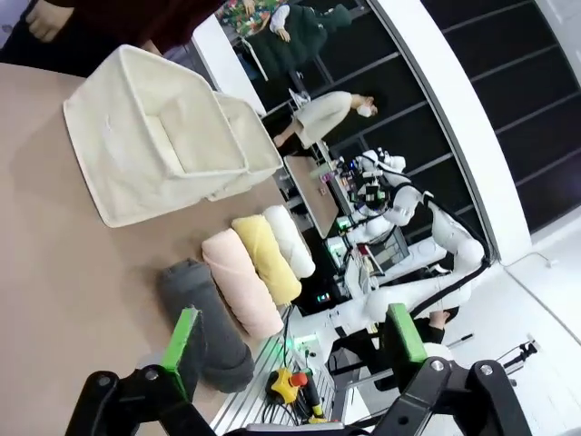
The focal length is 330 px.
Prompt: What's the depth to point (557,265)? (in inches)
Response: 126.0 inches.

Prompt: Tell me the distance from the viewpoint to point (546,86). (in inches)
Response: The camera is 135.5 inches from point (546,86).

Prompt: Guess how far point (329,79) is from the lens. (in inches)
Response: It's about 177.9 inches away.

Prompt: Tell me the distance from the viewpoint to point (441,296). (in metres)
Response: Roughly 0.963 metres from the viewpoint.

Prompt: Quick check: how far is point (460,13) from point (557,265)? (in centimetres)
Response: About 370.8 centimetres apart.

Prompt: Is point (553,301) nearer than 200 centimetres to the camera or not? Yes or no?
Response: no

